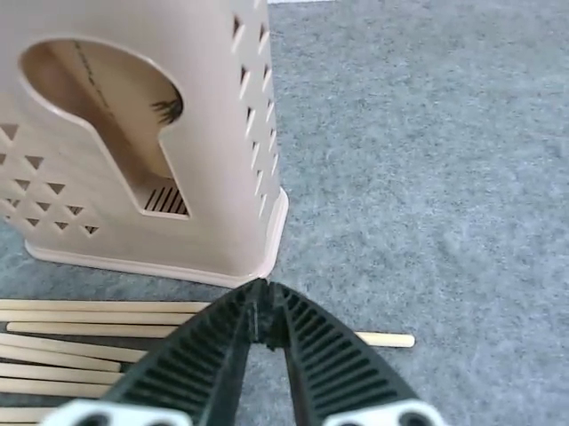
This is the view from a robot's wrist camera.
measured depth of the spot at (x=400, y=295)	20 cm.
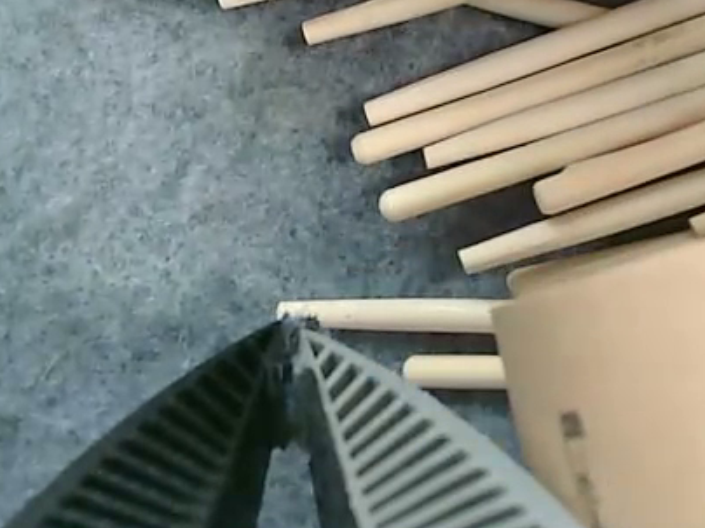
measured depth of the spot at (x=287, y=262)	15 cm.
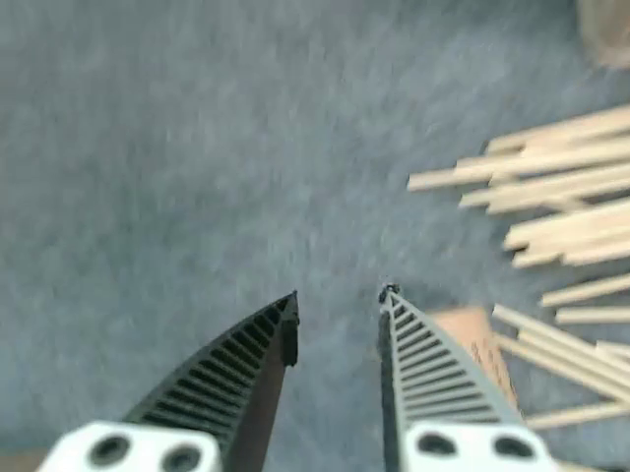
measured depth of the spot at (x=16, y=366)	40 cm.
